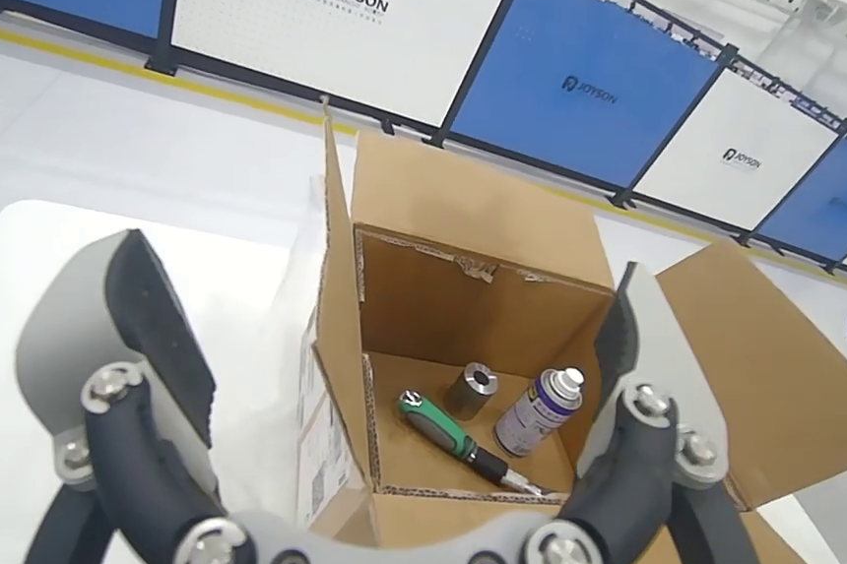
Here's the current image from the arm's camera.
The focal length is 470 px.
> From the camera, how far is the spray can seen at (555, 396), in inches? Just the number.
17.1
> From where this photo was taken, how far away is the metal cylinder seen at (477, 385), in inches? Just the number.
18.6
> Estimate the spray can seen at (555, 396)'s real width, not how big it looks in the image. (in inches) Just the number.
1.7
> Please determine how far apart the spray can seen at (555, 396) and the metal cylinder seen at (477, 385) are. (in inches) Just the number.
3.0
